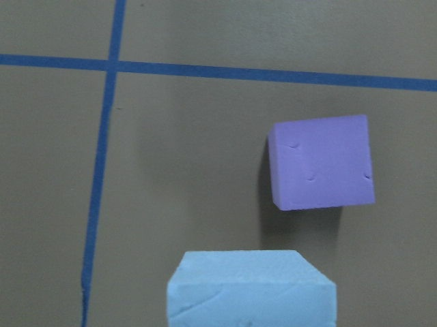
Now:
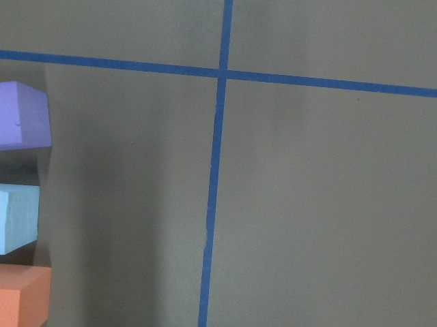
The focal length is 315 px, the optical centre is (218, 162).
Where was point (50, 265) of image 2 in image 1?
out of view
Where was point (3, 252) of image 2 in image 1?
out of view
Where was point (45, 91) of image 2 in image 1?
hidden
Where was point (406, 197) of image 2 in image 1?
out of view
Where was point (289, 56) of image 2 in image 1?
out of view
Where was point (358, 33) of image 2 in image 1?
out of view
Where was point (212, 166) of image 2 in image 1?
out of view
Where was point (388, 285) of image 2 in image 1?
out of view
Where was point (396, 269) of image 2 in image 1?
out of view
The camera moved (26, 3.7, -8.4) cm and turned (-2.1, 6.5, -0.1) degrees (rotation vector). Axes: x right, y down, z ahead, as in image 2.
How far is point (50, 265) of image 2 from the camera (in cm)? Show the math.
Same point in image 1: out of view, so can't triangulate
Estimated depth: about 36.3 cm
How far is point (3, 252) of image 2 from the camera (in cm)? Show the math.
Same point in image 1: out of view, so can't triangulate
Estimated depth: about 30.3 cm
